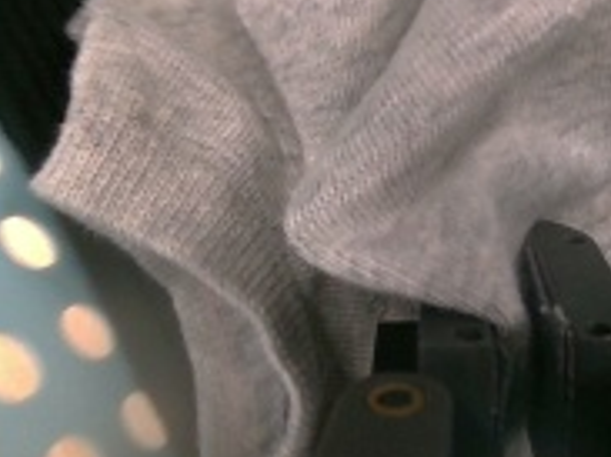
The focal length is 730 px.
Please report the distance between the lens and the spot at pixel (x=335, y=105). A rough figure will do.
Answer:
approximately 4 inches
Please report the distance between the lens and the spot at pixel (x=549, y=278). A rough figure will do.
Answer:
approximately 3 inches
Please report the distance between the lens and the spot at pixel (x=61, y=5). A rough figure will do.
Answer:
approximately 4 inches
